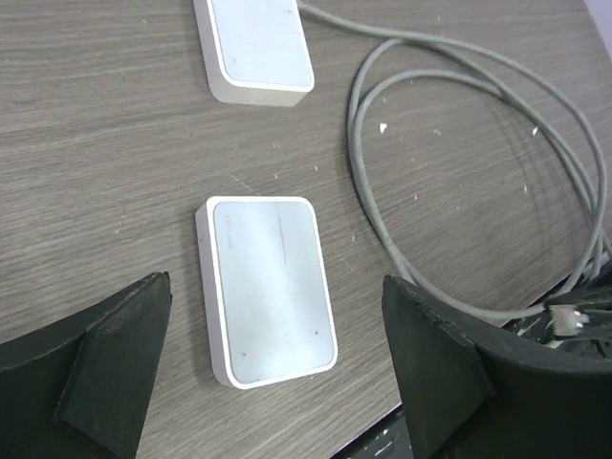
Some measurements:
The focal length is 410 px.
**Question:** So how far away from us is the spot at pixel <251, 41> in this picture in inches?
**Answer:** 10.4 in

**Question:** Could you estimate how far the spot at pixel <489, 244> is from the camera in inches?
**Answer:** 14.7 in

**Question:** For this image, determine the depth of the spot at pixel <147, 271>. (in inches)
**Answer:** 8.6 in

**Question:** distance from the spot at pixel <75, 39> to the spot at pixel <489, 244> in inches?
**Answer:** 13.8 in

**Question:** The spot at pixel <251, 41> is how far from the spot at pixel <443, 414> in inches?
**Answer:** 9.6 in

